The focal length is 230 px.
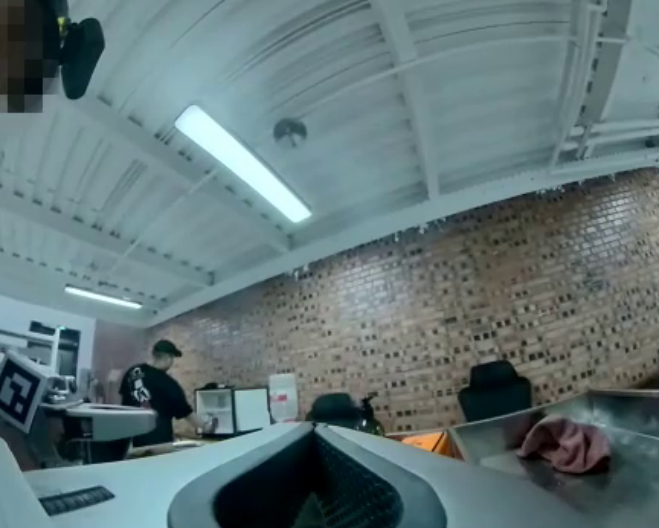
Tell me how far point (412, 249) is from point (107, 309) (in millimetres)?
7632

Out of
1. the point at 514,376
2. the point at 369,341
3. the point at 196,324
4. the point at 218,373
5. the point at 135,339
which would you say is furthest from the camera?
the point at 135,339

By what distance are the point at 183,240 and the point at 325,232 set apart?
2509mm

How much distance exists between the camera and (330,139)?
2.624 metres

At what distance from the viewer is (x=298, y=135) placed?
189.2cm

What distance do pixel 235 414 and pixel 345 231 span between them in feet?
10.150

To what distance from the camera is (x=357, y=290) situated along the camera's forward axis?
3.107 m

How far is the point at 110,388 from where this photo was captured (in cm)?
445.8

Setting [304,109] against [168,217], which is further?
[168,217]

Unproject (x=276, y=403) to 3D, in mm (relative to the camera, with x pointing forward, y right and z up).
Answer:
(2494, -656, -1741)

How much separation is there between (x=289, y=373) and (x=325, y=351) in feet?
2.205

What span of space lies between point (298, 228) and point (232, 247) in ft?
4.435

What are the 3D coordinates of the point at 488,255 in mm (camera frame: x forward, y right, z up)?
(2572, 1912, 174)

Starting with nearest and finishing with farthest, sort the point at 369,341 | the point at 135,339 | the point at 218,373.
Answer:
the point at 369,341 → the point at 218,373 → the point at 135,339

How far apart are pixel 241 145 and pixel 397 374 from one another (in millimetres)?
2751

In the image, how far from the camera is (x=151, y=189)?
2711mm

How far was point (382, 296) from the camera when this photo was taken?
114.70 inches

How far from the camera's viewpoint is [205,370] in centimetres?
386.4

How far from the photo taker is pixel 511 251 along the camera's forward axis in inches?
97.55

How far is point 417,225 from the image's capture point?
3.133m

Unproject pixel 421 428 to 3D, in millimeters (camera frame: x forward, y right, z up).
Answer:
(2051, 1074, -1742)

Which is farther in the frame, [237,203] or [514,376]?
[237,203]

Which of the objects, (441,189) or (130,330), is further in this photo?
(130,330)
